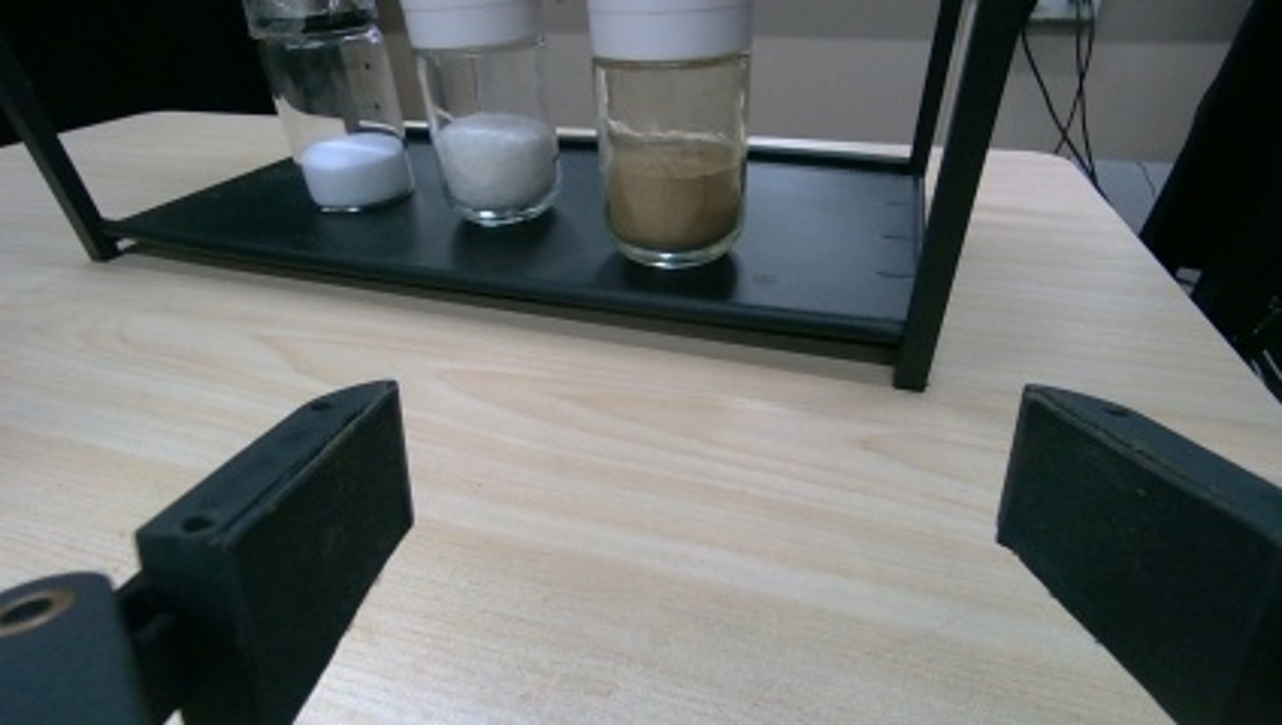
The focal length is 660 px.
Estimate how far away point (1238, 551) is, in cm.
6.2
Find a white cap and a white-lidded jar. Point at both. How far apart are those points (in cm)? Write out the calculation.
White cap: pixel (639, 37), depth ≈ 22.1 cm
White-lidded jar: pixel (473, 37), depth ≈ 26.9 cm
Offset in the image plane ≈ 7.3 cm
Depth offset = 26.9 - 22.1 = 4.8 cm
Total distance = sqrt(offset in the image plane^2 + depth offset^2) = sqrt(7.3^2 + 4.8^2) = 8.7 cm
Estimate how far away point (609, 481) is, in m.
0.187
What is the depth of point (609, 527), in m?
0.172
